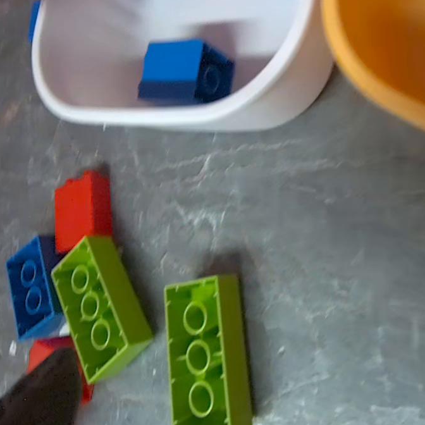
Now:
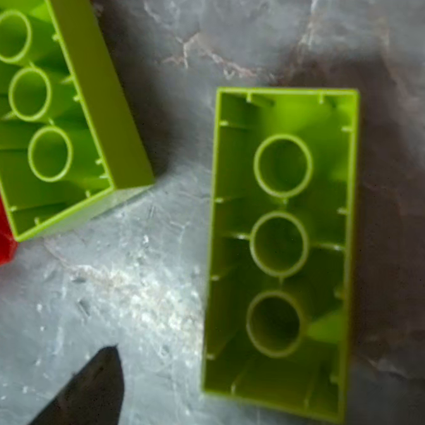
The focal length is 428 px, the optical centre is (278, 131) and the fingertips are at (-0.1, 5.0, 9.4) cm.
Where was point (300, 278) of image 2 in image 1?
[210, 373]
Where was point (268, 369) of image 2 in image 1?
out of view
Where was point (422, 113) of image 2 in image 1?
[267, 273]
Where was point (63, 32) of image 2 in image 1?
[101, 272]
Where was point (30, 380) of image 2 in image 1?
out of view
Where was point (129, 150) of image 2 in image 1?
[137, 323]
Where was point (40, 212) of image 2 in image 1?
[98, 365]
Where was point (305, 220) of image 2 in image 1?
[206, 342]
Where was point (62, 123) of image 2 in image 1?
[105, 317]
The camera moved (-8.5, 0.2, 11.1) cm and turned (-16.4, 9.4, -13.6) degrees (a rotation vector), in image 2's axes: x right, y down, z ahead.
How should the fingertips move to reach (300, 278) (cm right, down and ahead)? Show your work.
Match in image 1: (210, 373)
Lens distortion: small
With the camera's turn undone = (210, 373) rotated by (16.4, -9.4, 13.6) degrees = (108, 210)
Parallax in x = 108 - 300 = -192 px
Pixels from centre = 108 - 278 = -170 px
Depth = (focal length * move right - pixels from centre * move ahead) / parallax = (428 * (-8.5) - (-170) * 11.1) / (-192) = (-3638 - (-1887)) / (-192) = -1751 / (-192) = 9.1 cm
Right of the camera ≈ 0.5 cm
Down from the camera ≈ 2.9 cm
From the fingertips = (right, down, depth) - fingertips = (0.5, 2.9, 9.1) - (-0.1, 5.0, 9.4) = (0.6, -2.1, -0.3) cm
Would closing now pinch that exact spot? no
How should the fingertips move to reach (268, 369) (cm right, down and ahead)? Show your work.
Match in image 1: out of view, so can't triangulate
Estimated depth ≈ 9.6 cm
Right of the camera ≈ -0.2 cm
Down from the camera ≈ 5.0 cm
From the fingertips = (right, down, depth) - fingertips = (-0.2, 5.0, 9.6) - (-0.1, 5.0, 9.4) = (-0.1, 0.0, 0.2) cm
Would closing now pinch that exact spot? yes
